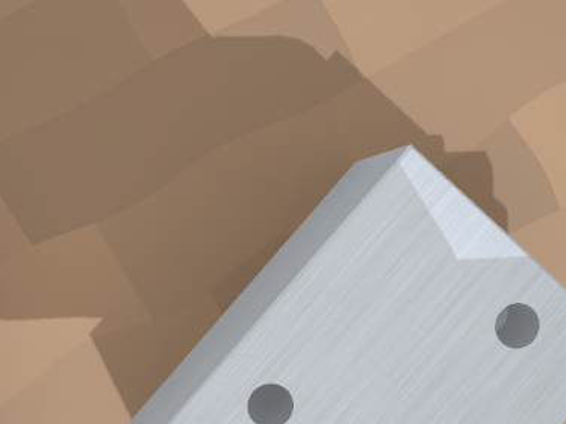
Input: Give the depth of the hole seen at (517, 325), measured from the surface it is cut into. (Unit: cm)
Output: 1.4 centimetres
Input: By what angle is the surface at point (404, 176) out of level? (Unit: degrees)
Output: 0°
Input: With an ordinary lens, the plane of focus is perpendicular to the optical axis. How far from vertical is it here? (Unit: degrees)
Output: 86°
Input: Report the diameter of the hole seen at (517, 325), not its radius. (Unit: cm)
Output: 0.8 centimetres
